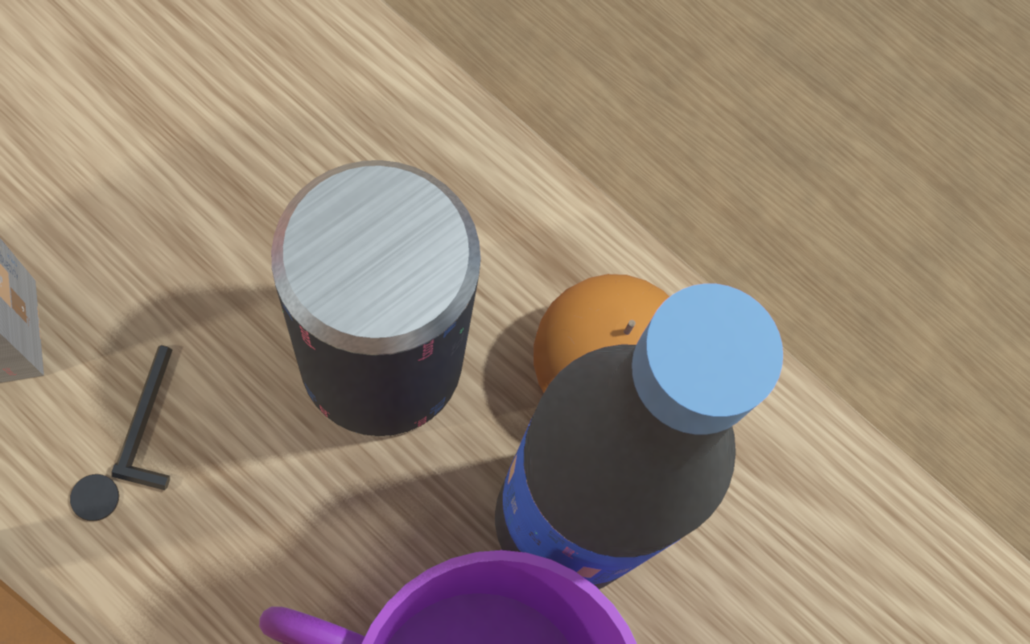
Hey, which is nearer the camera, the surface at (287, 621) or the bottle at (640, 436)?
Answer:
The bottle at (640, 436)
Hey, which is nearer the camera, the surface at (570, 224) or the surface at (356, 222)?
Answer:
The surface at (356, 222)
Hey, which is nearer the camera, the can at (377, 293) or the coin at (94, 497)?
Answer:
The can
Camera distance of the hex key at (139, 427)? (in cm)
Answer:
46.5 cm
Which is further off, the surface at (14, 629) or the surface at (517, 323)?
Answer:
The surface at (517, 323)
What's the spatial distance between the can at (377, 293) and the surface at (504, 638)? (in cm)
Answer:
16.0 cm
